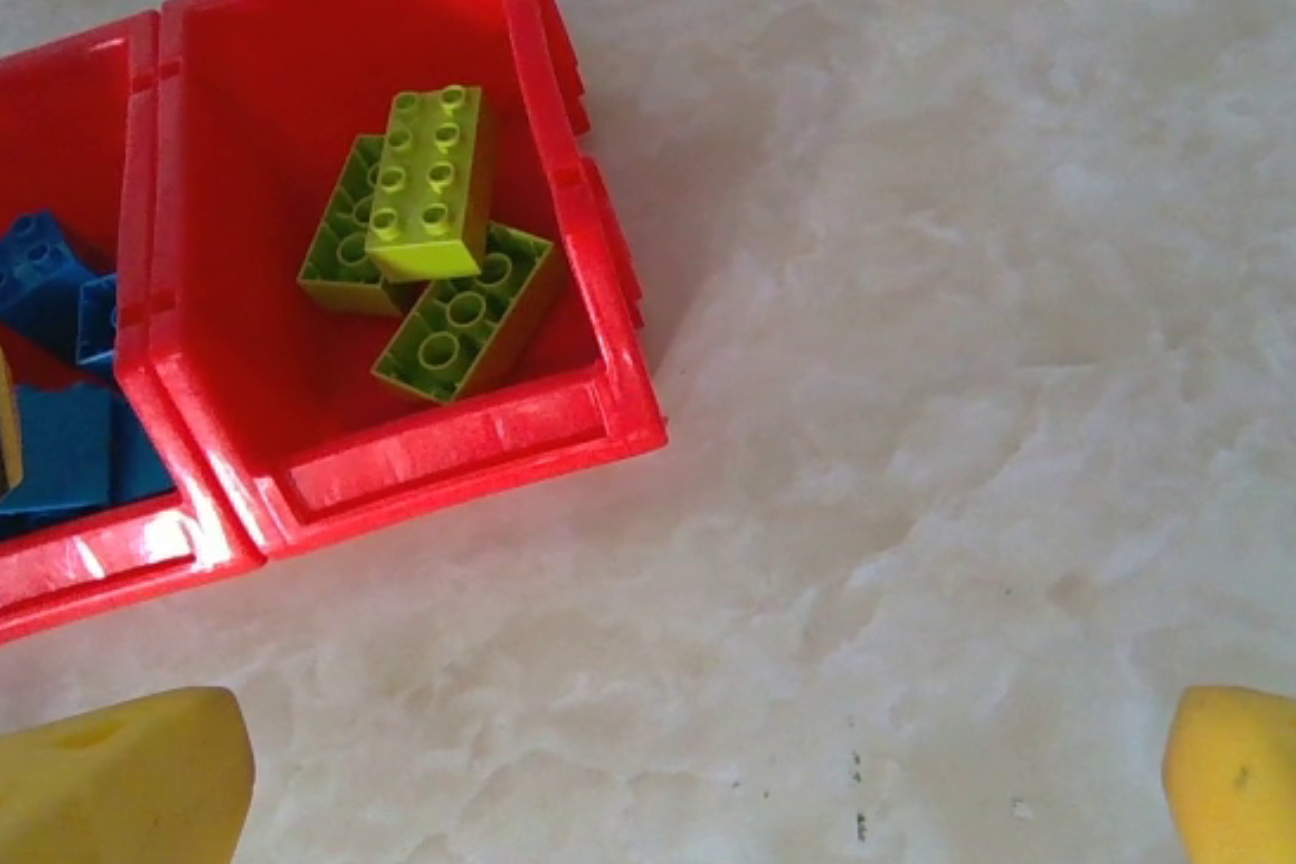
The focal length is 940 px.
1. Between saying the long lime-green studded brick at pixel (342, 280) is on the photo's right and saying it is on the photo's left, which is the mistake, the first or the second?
the first
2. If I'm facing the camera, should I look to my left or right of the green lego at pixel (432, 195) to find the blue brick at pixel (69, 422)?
right
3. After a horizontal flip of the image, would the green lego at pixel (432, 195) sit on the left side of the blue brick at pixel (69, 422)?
yes
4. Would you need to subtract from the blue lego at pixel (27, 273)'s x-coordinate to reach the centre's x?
no
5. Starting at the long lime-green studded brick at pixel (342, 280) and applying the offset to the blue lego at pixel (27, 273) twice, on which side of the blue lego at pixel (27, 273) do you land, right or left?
left
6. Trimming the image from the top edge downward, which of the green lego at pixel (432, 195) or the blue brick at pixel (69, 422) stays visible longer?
the blue brick
